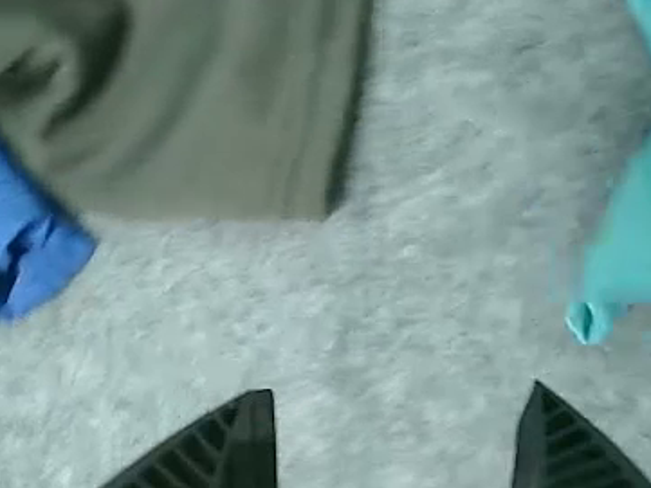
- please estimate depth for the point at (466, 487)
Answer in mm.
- Somewhere near 250 millimetres.
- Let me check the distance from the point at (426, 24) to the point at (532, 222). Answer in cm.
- About 6.8 centimetres, straight-line.
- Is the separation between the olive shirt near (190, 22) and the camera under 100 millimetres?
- No.
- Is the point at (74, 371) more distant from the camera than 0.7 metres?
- No.
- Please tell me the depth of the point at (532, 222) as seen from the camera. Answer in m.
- Somewhere near 0.243 metres.
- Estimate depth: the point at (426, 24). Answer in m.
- Around 0.251 metres.
